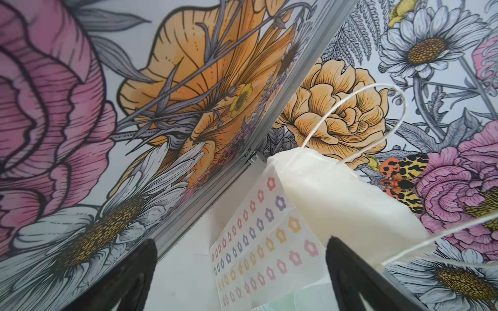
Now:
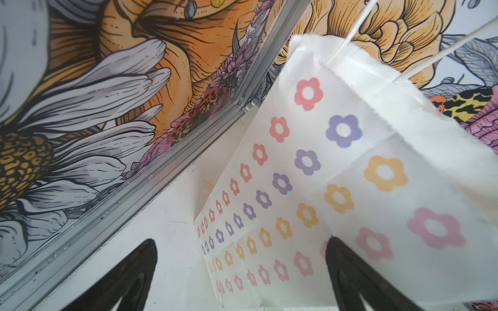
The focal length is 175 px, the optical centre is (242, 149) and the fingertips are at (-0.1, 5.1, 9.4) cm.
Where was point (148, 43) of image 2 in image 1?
[197, 145]
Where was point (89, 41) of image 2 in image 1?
[176, 153]
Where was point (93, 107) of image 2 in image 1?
[166, 179]
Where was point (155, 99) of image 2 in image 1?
[193, 167]
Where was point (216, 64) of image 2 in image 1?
[230, 138]
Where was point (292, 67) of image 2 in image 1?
[267, 170]
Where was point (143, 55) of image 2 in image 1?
[194, 150]
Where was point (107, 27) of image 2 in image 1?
[184, 146]
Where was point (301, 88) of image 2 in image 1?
[269, 180]
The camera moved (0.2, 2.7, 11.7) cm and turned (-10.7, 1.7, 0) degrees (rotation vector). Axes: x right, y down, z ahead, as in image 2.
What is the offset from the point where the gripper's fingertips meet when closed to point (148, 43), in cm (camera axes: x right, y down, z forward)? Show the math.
In image 1: (197, 145)
Lens distortion: small, but non-square pixels can throw off triangulation
Depth ≈ 14.8 cm
Right of the camera ≈ -8.0 cm
Down from the camera ≈ -8.4 cm
From the fingertips = (right, down, depth) − fingertips = (-8.0, -8.4, 14.8) − (-0.1, 5.1, 9.4) = (-7.9, -13.5, 5.4) cm
If I closed now, would that point be between the fingertips? no
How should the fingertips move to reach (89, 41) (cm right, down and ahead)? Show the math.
In image 1: (176, 153)
Lens distortion: small
Without the rotation = (176, 153) rotated by (10.7, -1.7, 0) degrees = (169, 120)
Parallax in x = 169 − 89 = 80 px
Pixels from centre = 169 − 242 = -73 px
Depth = (focal length × move right − pixels from centre × move ahead) / parallax = (175 × 0.2 − (-73) × 11.7) / 80 = (35 − (-854.1)) / 80 = 889.1 / 80 = 11.1 cm
Right of the camera ≈ -9.7 cm
Down from the camera ≈ -6.5 cm
From the fingertips = (right, down, depth) − fingertips = (-9.7, -6.5, 11.1) − (-0.1, 5.1, 9.4) = (-9.6, -11.6, 1.7) cm
If I closed now, would that point be between the fingertips? no
